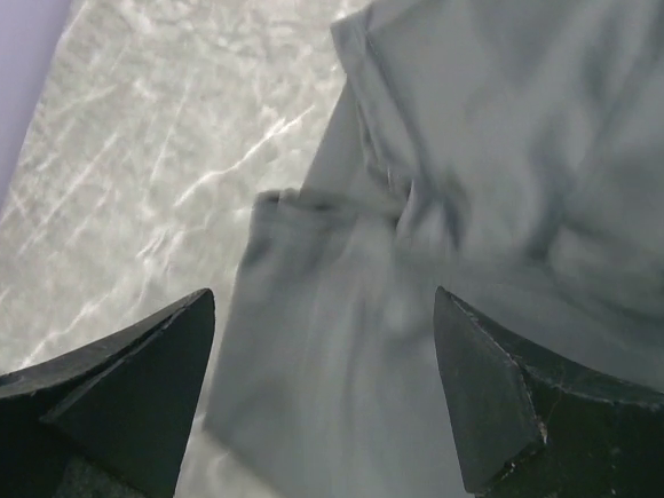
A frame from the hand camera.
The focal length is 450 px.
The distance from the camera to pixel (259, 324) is 28 centimeters.
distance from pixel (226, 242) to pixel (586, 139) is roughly 21 centimeters
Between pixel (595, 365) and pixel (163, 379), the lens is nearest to pixel (163, 379).
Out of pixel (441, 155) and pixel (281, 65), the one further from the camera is pixel (281, 65).
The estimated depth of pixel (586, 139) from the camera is 19 centimeters.
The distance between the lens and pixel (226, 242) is 30 centimeters.
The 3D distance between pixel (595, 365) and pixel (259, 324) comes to 18 centimeters.
